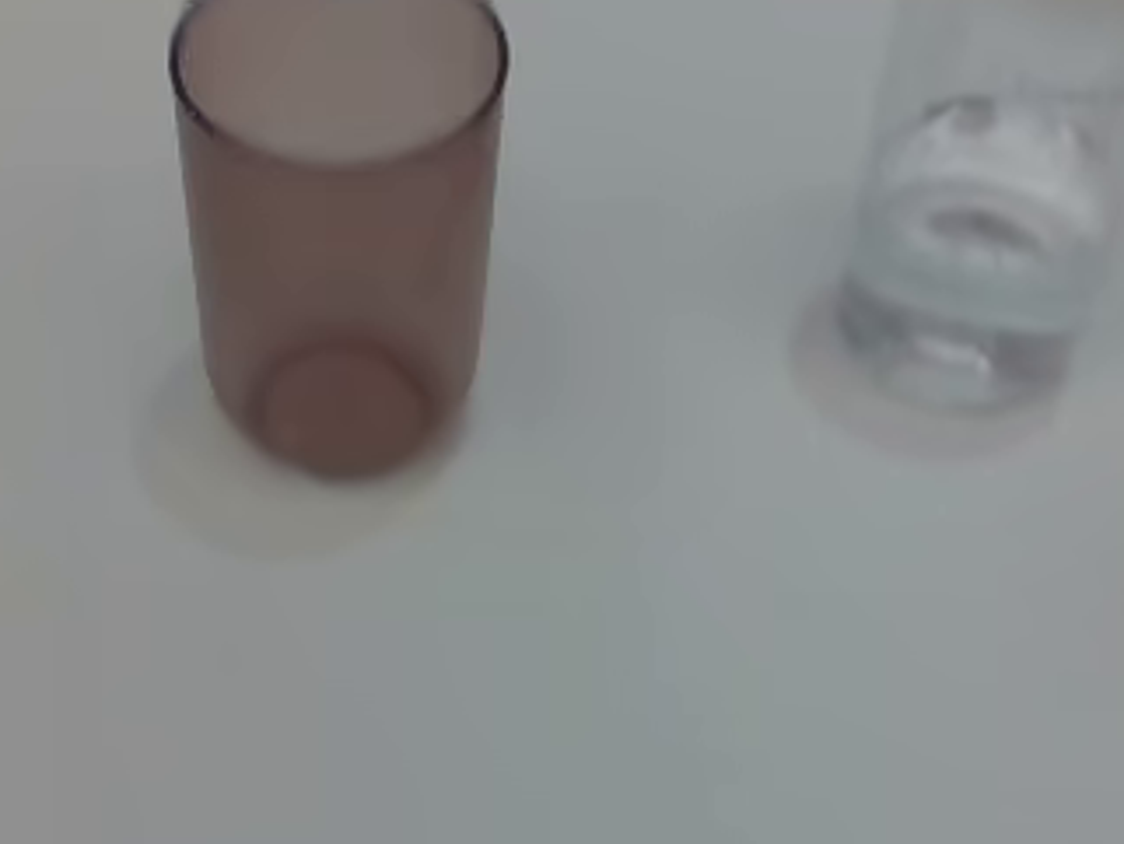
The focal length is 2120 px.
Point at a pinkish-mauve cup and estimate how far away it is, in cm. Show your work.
Pixel: (341, 197)
Endpoints: (187, 211), (491, 211)
Size in the image = 491 - 187 = 304 px
Physical size: about 6.2 cm
Distance = focal length * physical size / size in the image = 2120 * 6.2 / 304 = 43.2 cm
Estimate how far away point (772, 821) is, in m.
0.413
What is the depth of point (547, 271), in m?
0.519
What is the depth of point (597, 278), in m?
0.517
